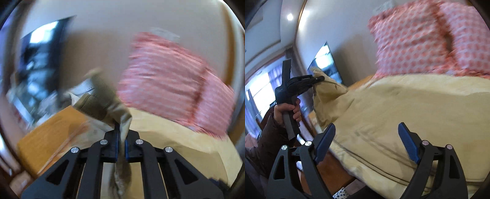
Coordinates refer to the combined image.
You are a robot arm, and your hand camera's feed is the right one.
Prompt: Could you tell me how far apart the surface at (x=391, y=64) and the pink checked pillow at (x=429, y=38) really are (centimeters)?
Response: Just about 25 centimeters.

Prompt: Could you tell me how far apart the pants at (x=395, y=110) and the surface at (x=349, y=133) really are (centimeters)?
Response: Just about 12 centimeters.

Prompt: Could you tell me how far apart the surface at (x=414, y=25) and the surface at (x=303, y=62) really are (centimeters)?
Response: Just about 276 centimeters.

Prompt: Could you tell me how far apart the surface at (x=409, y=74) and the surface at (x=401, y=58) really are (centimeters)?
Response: Just about 9 centimeters.

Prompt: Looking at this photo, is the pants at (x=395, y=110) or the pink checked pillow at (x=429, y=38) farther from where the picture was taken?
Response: The pink checked pillow is further away.

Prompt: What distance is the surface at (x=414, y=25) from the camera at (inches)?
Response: The depth is 12 inches.

